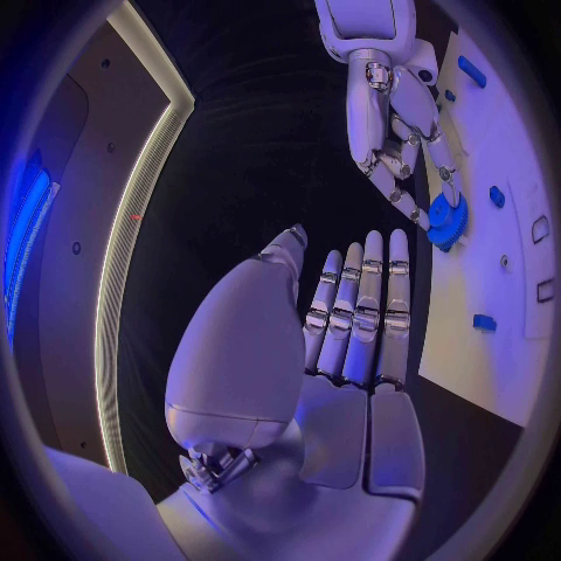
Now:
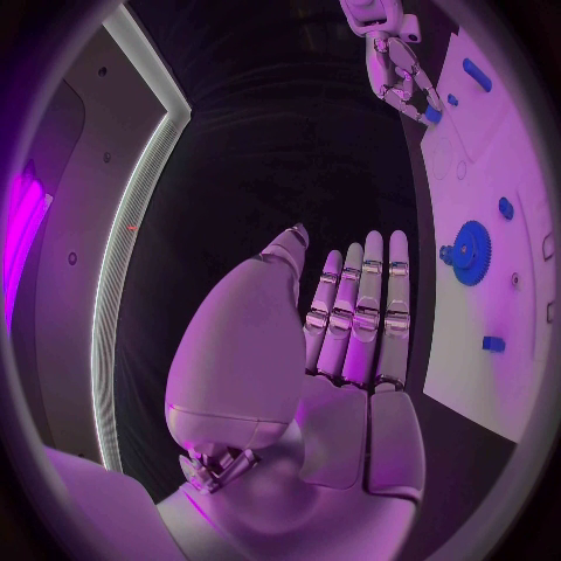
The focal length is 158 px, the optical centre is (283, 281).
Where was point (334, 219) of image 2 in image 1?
[335, 212]
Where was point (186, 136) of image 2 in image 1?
[189, 126]
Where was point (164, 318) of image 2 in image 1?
[166, 305]
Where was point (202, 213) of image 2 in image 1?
[205, 202]
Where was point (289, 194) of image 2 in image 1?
[291, 186]
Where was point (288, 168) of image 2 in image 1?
[290, 161]
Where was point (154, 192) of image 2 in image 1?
[157, 181]
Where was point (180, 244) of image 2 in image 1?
[183, 233]
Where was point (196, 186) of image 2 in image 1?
[200, 176]
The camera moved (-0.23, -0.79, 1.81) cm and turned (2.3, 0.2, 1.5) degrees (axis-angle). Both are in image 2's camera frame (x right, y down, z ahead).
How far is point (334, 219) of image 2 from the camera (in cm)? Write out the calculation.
In image 1: (335, 212)
Lens distortion: too large to triangulate
Estimated depth ≈ 64.1 cm
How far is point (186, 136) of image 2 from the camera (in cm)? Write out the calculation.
In image 1: (189, 126)
Lens distortion: too large to triangulate
Estimated depth ≈ 100.7 cm
